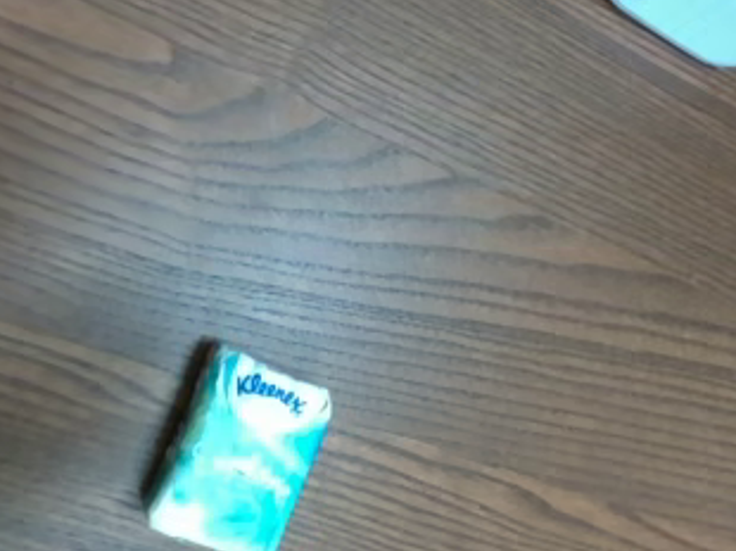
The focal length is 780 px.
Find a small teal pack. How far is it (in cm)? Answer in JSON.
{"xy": [229, 488], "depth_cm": 29.6}
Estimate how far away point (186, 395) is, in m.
0.317
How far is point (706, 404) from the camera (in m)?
0.409
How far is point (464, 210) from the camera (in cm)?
35.0
